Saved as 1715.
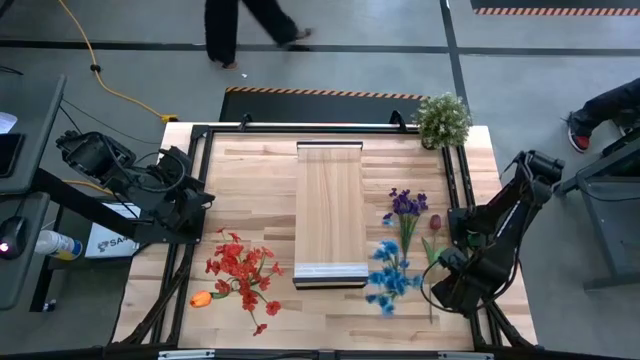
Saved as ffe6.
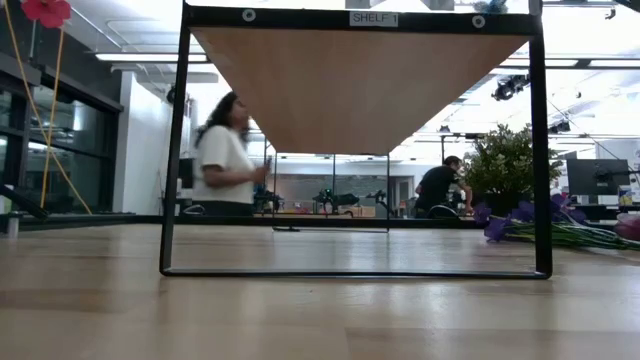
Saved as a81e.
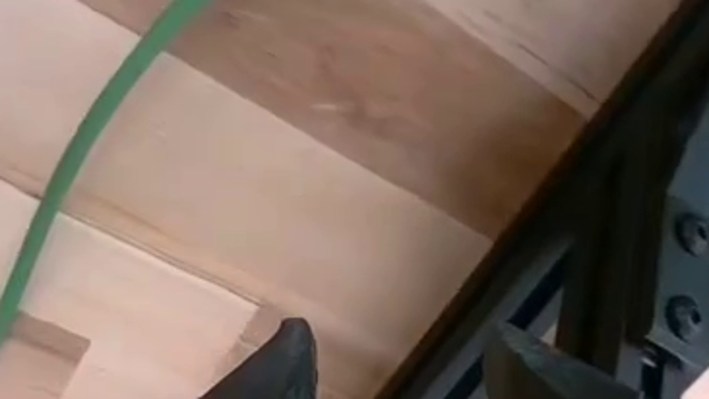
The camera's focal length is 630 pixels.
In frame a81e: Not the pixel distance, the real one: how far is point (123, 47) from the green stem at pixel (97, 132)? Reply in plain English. Best guess: 2.3 cm.
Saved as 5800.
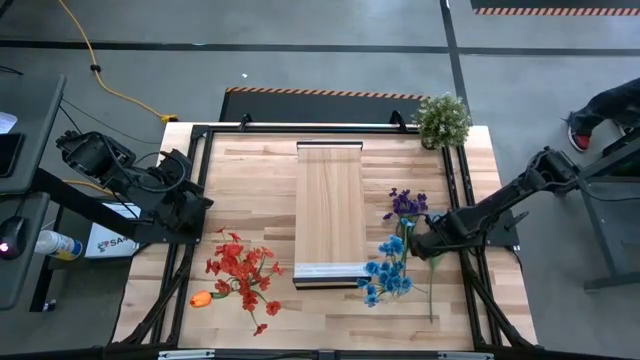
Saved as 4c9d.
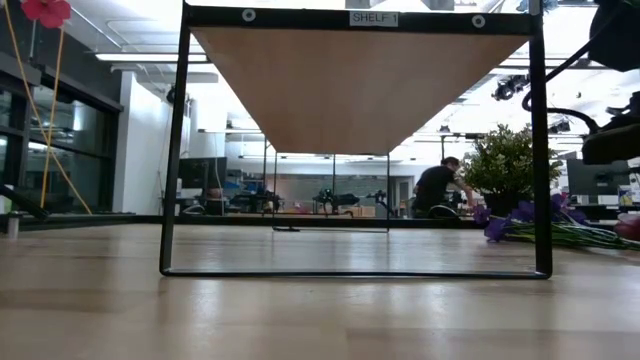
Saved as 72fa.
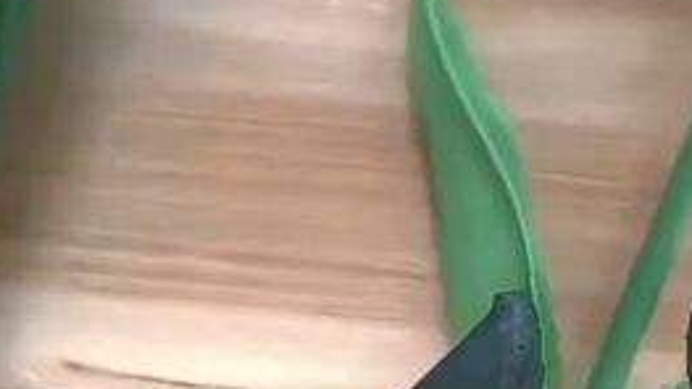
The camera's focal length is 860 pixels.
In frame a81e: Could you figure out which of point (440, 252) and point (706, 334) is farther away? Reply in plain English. That's point (440, 252).
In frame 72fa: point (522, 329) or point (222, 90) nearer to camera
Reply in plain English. Point (522, 329) is the nearer one.
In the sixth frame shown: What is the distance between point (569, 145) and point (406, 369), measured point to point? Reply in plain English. The distance is about 4.3 cm.
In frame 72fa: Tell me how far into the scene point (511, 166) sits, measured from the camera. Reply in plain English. Maybe 11.4 cm.
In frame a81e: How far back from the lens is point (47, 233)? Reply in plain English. Maybe 17.1 cm.
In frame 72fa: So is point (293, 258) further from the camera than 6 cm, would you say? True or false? true
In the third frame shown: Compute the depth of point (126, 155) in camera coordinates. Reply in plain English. I'd estimate 16.7 cm.
